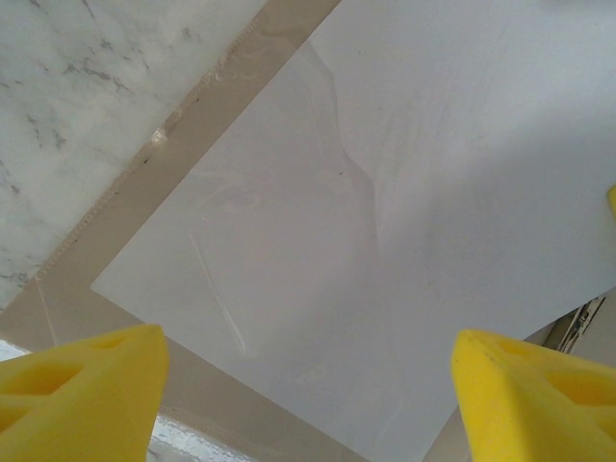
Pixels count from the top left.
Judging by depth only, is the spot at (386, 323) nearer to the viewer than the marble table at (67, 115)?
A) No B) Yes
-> A
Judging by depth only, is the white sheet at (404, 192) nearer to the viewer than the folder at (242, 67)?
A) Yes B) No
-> B
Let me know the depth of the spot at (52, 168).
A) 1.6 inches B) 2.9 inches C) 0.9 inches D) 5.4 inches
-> D
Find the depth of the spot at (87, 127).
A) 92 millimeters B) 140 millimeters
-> B
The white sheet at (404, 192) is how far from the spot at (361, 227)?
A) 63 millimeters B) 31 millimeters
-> B
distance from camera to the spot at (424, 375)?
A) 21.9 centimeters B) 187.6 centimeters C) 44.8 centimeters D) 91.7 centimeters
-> A
